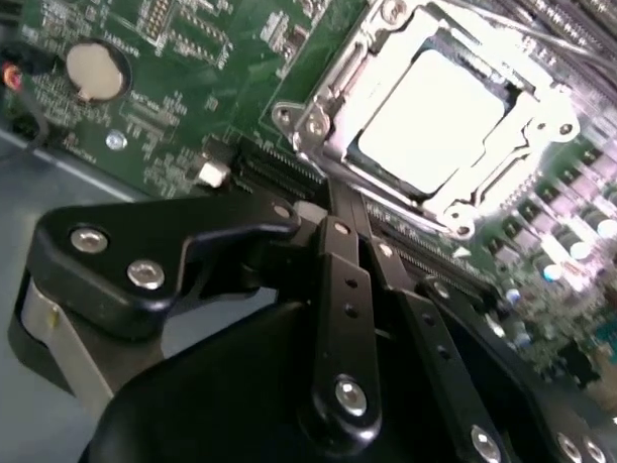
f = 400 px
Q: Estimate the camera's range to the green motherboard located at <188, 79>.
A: 14.9 cm.
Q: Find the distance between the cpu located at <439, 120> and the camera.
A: 14.6 cm.
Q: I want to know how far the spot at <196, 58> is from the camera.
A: 14.5 cm.
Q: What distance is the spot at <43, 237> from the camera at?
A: 6.8 cm.
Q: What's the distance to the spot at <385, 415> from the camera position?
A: 7.1 cm.
